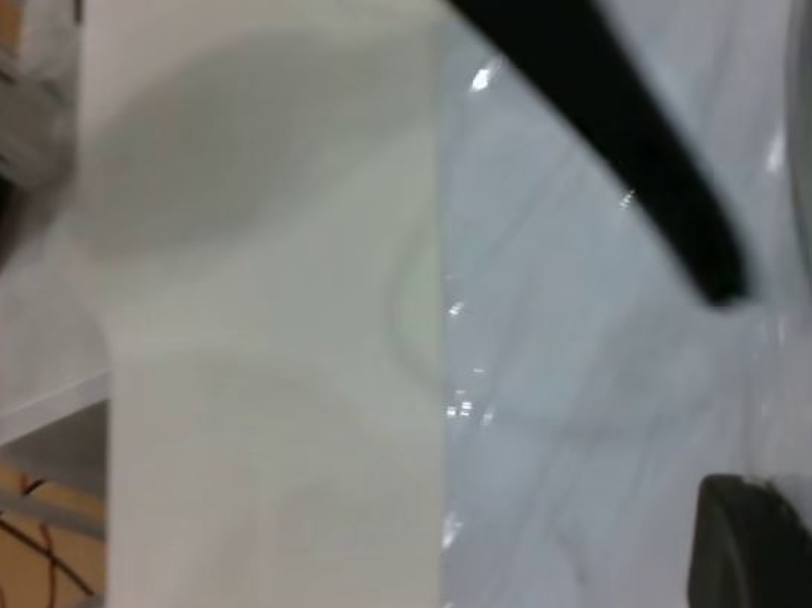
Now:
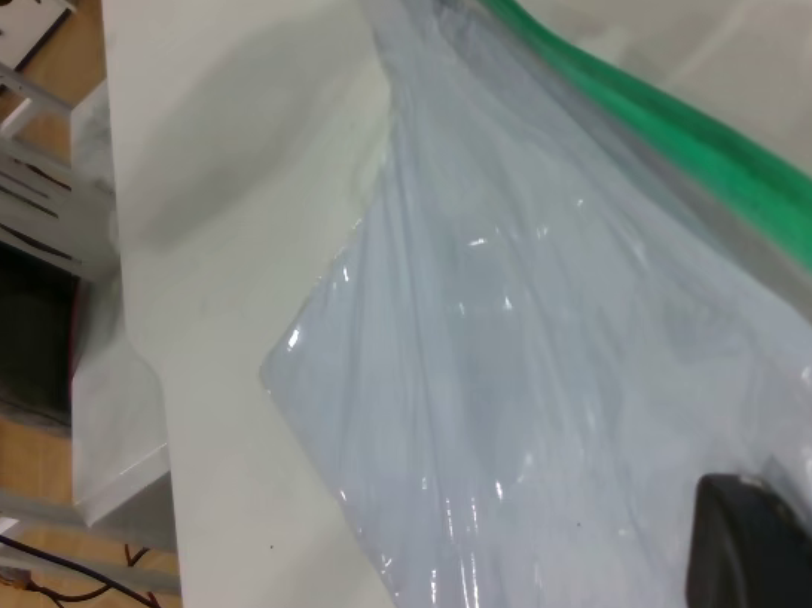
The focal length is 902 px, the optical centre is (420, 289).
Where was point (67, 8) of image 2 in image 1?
out of view
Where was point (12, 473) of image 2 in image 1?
out of view
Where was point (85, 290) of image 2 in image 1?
[17, 197]
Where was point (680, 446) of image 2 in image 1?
hidden
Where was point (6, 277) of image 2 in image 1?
out of view
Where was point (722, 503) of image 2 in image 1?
on the gripper
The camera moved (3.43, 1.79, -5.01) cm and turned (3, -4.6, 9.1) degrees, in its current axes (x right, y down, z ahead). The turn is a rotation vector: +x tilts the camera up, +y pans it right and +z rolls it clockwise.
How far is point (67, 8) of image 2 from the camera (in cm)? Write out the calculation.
Same point in image 1: out of view, so can't triangulate
Estimated depth ~ 273.8 cm
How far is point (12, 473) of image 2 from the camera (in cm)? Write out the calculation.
Same point in image 1: out of view, so can't triangulate
Estimated depth ~ 209.7 cm
